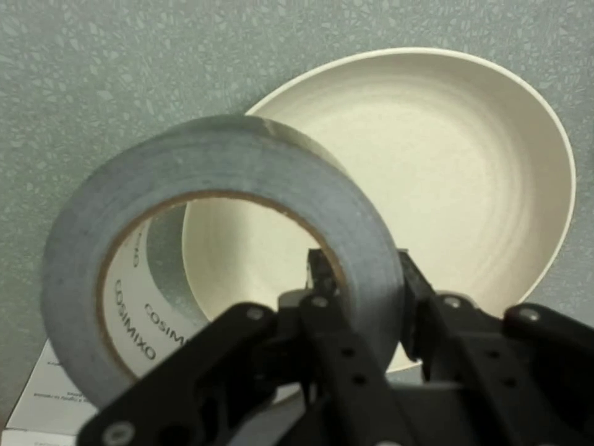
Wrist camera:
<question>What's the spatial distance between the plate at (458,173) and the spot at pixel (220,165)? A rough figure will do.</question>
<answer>About 222 millimeters apart.</answer>
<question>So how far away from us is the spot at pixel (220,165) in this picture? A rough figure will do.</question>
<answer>Estimated at 130 millimeters.</answer>
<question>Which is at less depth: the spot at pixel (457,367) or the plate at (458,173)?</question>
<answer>The spot at pixel (457,367) sits closer.</answer>
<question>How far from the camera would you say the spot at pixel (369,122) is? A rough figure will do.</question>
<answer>Depth: 282 millimeters.</answer>
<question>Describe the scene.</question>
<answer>A black gripper holds a roll of grey tape up close to the camera, partly over a cream-coloured round dish. The dish sits on a speckled grey surface. Part of a white item with printed text shows at the lower left.</answer>
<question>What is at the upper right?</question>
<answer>A cream-coloured shallow bowl or plate</answer>
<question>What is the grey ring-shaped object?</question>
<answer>A roll of tape</answer>
